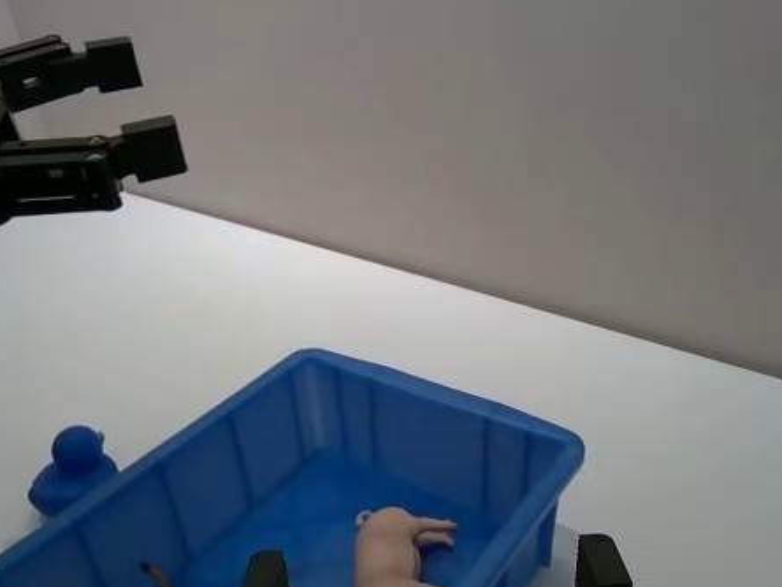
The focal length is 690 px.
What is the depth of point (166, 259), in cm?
69.6
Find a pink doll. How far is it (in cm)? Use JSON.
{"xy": [394, 582], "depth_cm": 31.7}
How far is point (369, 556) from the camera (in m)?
0.331
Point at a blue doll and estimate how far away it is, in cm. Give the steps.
Location: (72, 464)
Endpoints: (28, 494), (103, 442)
Apparent size = sqrt((103 - 28)**2 + (494 - 442)**2) = 91 px
Physical size ~ 4.9 cm
Depth = focal length * physical size / apparent size = 690 * 4.9 / 91 = 37.2 cm
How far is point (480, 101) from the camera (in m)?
0.540
